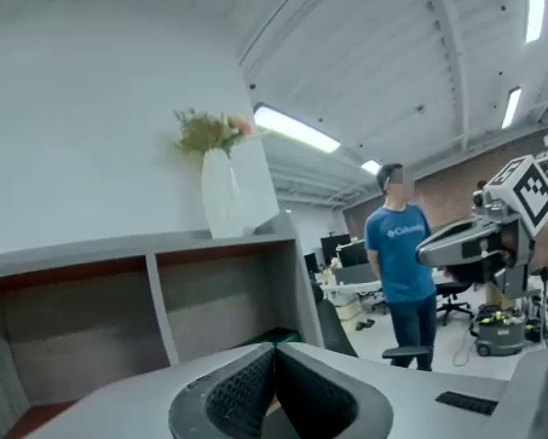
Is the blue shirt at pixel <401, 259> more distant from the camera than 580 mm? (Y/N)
Y
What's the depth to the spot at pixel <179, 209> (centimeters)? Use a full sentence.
Measured from the camera, the spot at pixel <179, 209> is 37.6 cm away.
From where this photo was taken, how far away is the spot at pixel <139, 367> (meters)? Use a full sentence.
Seen from the camera, the spot at pixel <139, 367> lies at a depth of 0.210 m.
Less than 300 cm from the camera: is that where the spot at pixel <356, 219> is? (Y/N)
N
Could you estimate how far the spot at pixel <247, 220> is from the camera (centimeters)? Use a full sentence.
The depth of the spot at pixel <247, 220> is 47.7 cm.
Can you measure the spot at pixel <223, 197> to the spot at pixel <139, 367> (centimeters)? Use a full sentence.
The direct distance between the spot at pixel <223, 197> and the spot at pixel <139, 367> works out to 35.7 cm.
